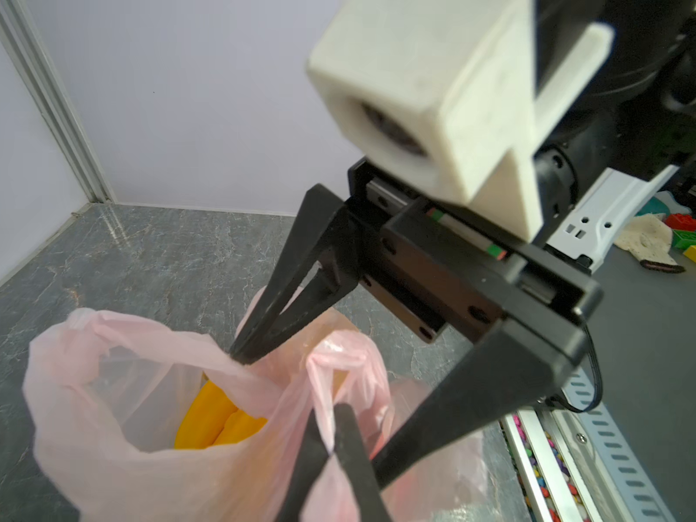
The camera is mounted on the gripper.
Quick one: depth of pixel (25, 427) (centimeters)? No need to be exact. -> 29 cm
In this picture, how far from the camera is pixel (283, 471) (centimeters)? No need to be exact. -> 11 cm
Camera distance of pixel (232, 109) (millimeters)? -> 523 mm
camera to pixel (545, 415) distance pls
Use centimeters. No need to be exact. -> 37 cm
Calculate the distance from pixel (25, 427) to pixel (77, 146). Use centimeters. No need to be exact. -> 49 cm
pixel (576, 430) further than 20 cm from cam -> yes
